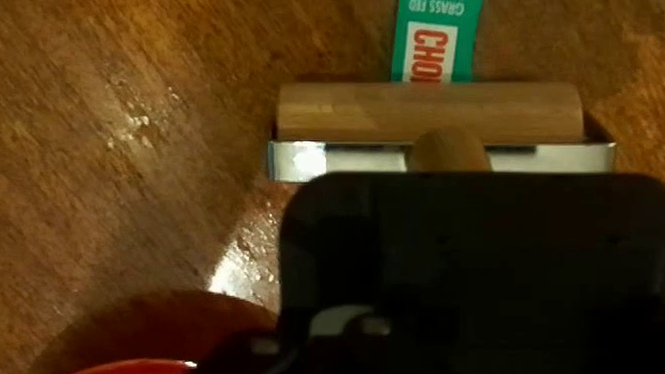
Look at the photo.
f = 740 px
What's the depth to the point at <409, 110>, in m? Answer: 0.249 metres from the camera.
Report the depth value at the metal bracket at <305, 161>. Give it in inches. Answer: Close to 9.7 inches.
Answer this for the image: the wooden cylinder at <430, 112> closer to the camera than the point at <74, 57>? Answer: Yes
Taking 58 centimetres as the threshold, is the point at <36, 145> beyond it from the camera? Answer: No
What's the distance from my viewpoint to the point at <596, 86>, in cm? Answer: About 32.1 centimetres.
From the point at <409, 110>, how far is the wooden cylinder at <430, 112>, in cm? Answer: I get 0.7 centimetres.
